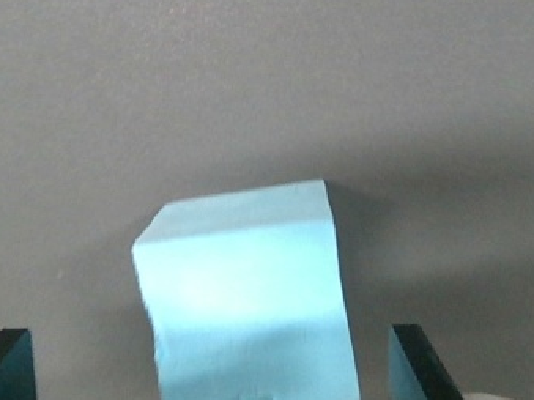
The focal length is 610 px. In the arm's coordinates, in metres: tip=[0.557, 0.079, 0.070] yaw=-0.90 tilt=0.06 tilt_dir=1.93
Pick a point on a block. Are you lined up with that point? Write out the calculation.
Block: pixel (248, 312)
Where the gripper would land: (217, 354)
Offset right in the image ≈ 0.009 m
Offset up in the image ≈ 0.012 m
Image right, in the arm's axes = (cos(yaw), sin(yaw)) = (cos(-0.90), sin(-0.90)) = (0.622, -0.783)
Image up, in the arm's axes = (-sin(yaw), cos(yaw)) = (0.783, 0.622)
Move = offset right * image right + offset up * image up = 0.009 * (0.622, -0.783) + 0.012 * (0.783, 0.622) = (0.015, 0.000) m
Goal = tip + move = (0.557, 0.079) + (0.015, 0.000) = (0.572, 0.079) m
Distance to move = sqrt(0.015^2 + 0.000^2) = 0.015 m
Lined up (within 0.02 m)? 0.015 < 0.02, so yes
